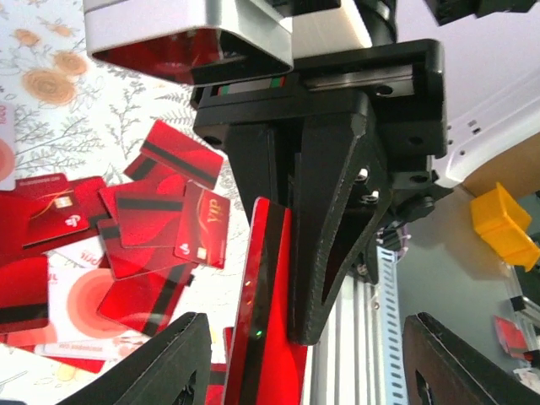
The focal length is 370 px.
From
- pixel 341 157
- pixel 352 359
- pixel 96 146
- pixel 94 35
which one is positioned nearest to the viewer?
pixel 94 35

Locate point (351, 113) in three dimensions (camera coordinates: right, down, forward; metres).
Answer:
(0.027, -0.030, 0.120)

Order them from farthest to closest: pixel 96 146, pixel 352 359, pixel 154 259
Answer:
pixel 352 359, pixel 96 146, pixel 154 259

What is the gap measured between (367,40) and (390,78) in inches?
0.62

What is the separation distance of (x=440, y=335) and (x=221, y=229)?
330 mm

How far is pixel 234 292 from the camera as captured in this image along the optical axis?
0.366 meters

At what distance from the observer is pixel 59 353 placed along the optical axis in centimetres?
26.2

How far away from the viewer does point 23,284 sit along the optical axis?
0.268 meters

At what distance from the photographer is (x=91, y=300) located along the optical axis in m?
0.289

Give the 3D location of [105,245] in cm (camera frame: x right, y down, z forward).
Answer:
(-13.5, 3.6, 31.3)

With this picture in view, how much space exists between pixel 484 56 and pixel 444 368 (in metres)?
0.728

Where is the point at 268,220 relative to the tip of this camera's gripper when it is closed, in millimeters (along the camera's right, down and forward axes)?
(-10, -29, 20)

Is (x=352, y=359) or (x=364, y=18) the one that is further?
(x=352, y=359)

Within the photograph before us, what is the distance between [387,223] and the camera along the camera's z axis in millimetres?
494

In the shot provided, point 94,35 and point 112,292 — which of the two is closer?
point 94,35

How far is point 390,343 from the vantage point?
0.453 m

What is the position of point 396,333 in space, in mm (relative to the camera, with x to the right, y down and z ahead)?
(167, 174, 469)

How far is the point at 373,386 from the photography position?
40.5 centimetres

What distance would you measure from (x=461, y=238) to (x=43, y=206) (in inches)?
28.49

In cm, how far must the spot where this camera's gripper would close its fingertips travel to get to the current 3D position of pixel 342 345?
34.7

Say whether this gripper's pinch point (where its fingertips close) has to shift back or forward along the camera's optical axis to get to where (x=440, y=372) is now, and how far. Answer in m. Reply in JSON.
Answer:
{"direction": "back", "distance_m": 0.031}

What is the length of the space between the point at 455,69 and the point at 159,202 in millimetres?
594

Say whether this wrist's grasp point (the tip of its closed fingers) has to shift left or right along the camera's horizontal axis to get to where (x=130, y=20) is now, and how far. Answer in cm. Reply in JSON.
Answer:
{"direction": "left", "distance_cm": 4.2}

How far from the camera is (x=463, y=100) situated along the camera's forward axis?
0.703 metres

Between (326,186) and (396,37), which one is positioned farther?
(396,37)

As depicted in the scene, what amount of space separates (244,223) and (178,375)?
34.3cm

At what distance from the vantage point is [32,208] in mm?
295
